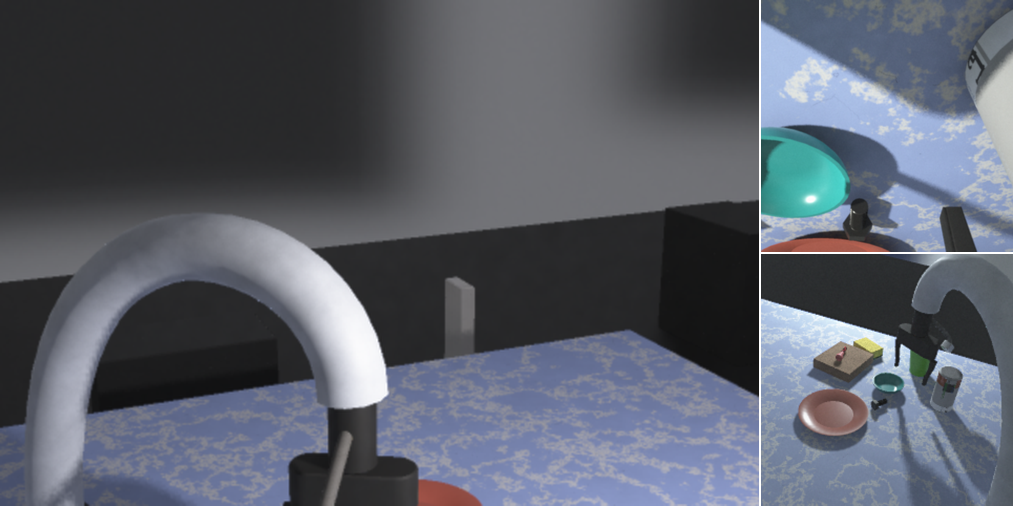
| Euclidean the bolt near (857,221)–pixel (965,177) | 10.1 centimetres |
| distance camera to pixel (815,149) | 14.9 centimetres |
| camera-to-bolt near (857,221) distance | 22.6 centimetres |
| the bowl near (778,172) distance from viewpoint | 20.0 centimetres |
